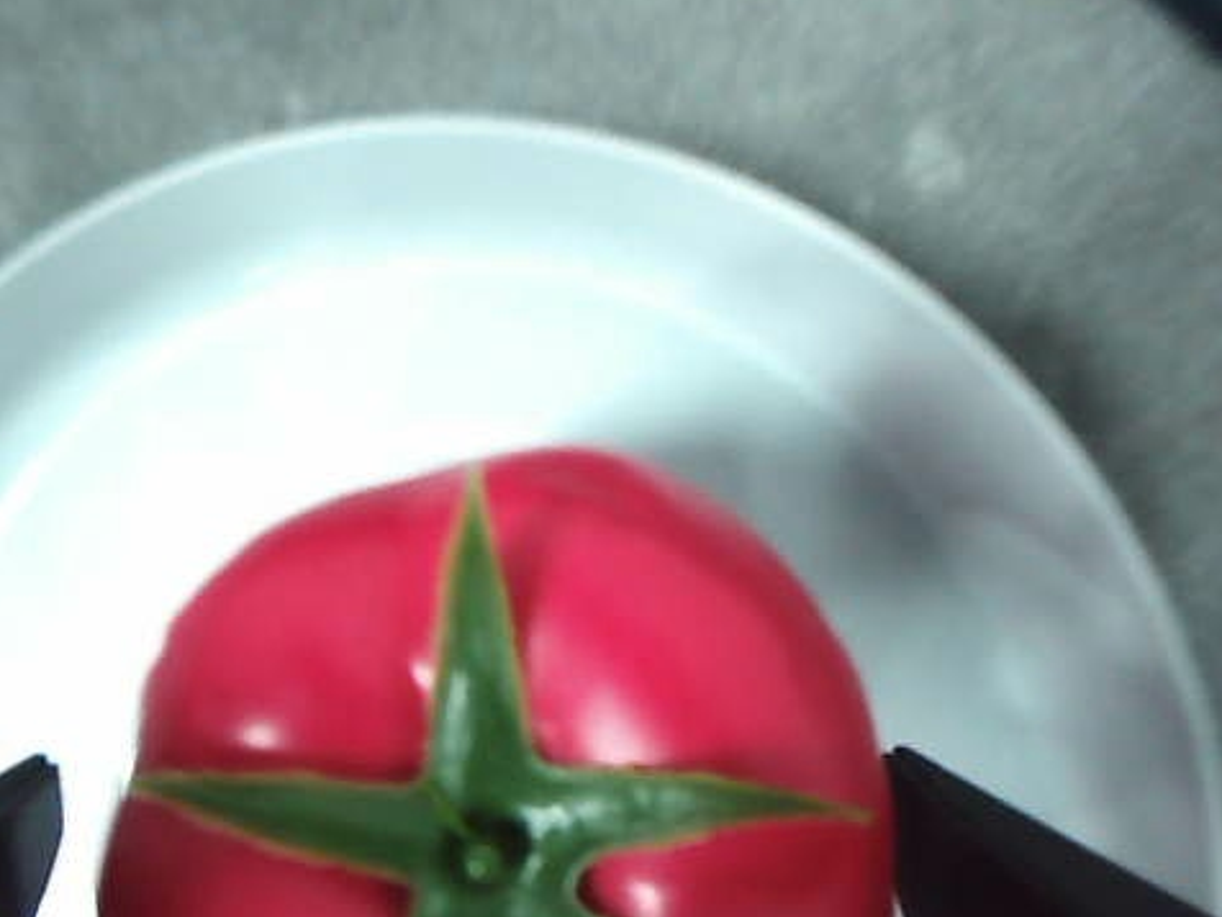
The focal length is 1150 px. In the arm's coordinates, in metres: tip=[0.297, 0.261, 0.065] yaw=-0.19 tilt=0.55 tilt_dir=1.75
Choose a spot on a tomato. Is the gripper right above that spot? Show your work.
Tomato: at (504, 833)
Where the gripper would land: (478, 788)
Offset right in the picture ~ 0.009 m
Offset up in the picture ~ 0.000 m
Picture right, in the arm's axes = (cos(yaw), sin(yaw)) = (cos(-0.19), sin(-0.19)) = (0.982, -0.189)
Picture up, in the arm's axes = (-sin(yaw), cos(yaw)) = (0.189, 0.982)
Move = offset right * picture right + offset up * picture up = 0.009 * (0.982, -0.189) + 0.000 * (0.189, 0.982) = (0.009, -0.002) m
Goal = tip + move = (0.297, 0.261) + (0.009, -0.002) = (0.306, 0.259) m
Distance to move = sqrt(0.009**2 + (-0.002)**2) = 0.009 m
Lined up (within 0.02 m)? 0.009 < 0.02, so yes
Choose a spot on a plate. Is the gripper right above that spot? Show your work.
Plate: at (299, 319)
Where the gripper would land: (478, 788)
Offset right in the picture ~ -0.032 m
Offset up in the picture ~ 0.060 m
Picture right, in the arm's axes = (cos(yaw), sin(yaw)) = (cos(-0.19), sin(-0.19)) = (0.982, -0.189)
Picture up, in the arm's axes = (-sin(yaw), cos(yaw)) = (0.189, 0.982)
Move = offset right * picture right + offset up * picture up = -0.032 * (0.982, -0.189) + 0.060 * (0.189, 0.982) = (-0.020, 0.065) m
Goal = tip + move = (0.297, 0.261) + (-0.020, 0.065) = (0.277, 0.326) m
Distance to move = sqrt((-0.020)**2 + 0.065**2) = 0.068 m
Lined up (within 0.02 m)? 0.068 >= 0.02, so no
